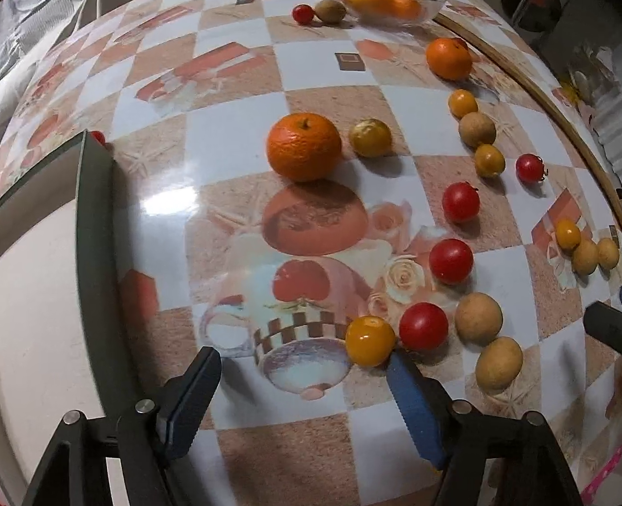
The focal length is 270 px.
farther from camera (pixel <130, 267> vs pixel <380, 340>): Pixel <130, 267>.
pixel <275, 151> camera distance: 12.0cm.
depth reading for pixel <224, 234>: 13.3cm.
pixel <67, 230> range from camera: 12.9cm.
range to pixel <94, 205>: 11.4cm.
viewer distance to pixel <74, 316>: 11.4cm.
